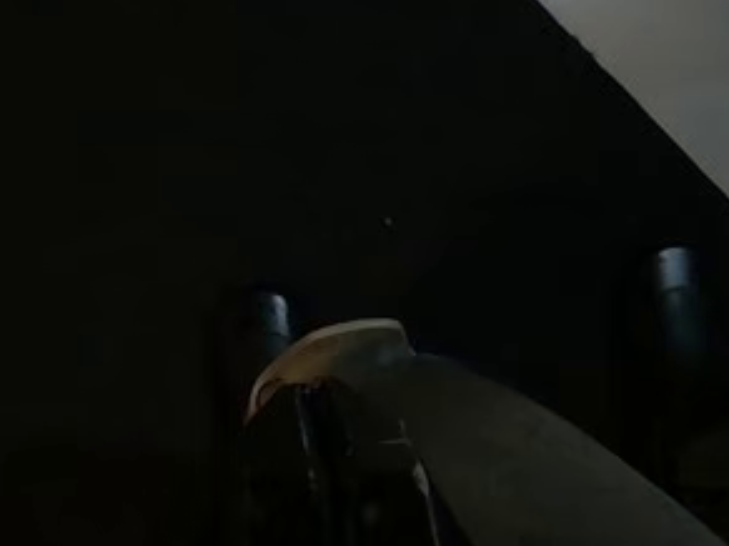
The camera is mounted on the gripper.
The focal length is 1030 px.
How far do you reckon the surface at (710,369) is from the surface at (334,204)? Best guess: 263mm.
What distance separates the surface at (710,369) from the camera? Around 681mm.
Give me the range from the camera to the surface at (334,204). The depth is 665mm.
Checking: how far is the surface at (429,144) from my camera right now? 682mm.
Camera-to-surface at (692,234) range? The camera is 739mm from the surface at (692,234).
